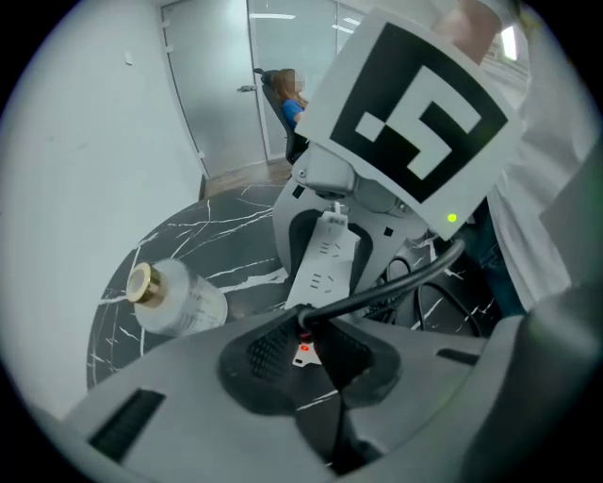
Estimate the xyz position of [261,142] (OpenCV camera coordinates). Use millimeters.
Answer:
(-525, -1318, 1626)

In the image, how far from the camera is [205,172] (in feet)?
4.99

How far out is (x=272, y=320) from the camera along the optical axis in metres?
0.07

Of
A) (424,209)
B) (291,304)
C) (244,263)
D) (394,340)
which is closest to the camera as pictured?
(394,340)

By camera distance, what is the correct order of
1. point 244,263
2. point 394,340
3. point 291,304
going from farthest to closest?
point 244,263 → point 291,304 → point 394,340

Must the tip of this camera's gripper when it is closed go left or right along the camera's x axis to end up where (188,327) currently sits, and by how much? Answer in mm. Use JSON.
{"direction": "left", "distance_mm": 98}

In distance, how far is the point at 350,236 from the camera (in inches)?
6.58

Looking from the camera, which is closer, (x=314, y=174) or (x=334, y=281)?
(x=314, y=174)

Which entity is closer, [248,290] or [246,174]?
[248,290]

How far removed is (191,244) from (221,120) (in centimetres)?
186.2

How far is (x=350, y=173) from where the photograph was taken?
74mm

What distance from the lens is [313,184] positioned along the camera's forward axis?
0.09 m

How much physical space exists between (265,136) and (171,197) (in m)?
1.43

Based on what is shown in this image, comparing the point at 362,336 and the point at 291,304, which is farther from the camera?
the point at 291,304

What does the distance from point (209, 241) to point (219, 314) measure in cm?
12.6

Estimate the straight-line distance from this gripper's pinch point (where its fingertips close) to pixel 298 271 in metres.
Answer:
0.05

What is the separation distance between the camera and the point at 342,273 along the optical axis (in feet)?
0.48

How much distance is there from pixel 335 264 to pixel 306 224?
0.05 m

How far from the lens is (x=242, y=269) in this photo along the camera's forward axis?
17.6 cm

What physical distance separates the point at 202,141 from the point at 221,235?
1.87 m

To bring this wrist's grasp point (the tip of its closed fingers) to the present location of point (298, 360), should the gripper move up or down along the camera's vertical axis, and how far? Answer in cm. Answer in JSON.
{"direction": "down", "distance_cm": 5.4}

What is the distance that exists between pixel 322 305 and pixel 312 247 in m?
0.06

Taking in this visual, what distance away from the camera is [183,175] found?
3.152ft

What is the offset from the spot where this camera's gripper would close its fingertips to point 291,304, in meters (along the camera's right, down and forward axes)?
(-0.017, 0.004, 0.015)

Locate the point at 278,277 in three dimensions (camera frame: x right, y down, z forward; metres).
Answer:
(-0.028, 0.044, 0.170)

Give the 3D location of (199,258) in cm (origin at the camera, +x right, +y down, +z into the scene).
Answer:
(-15.1, 2.5, 18.4)

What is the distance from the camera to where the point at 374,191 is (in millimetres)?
92
